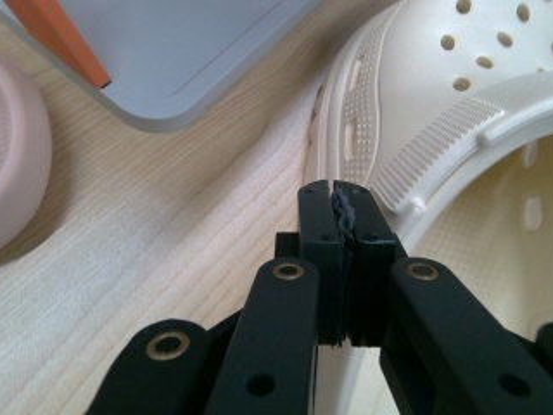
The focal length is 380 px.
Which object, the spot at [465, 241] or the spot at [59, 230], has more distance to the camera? spot at [465, 241]
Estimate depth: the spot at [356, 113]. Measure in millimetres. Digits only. 142
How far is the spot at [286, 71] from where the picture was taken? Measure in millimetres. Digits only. 197
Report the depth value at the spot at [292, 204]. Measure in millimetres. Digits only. 176
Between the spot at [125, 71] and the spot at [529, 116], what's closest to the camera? spot at [529, 116]
